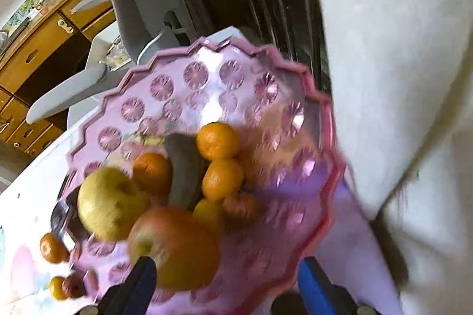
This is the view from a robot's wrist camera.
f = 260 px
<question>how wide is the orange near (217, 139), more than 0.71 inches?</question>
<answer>Yes</answer>
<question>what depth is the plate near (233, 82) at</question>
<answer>Roughly 10 inches</answer>
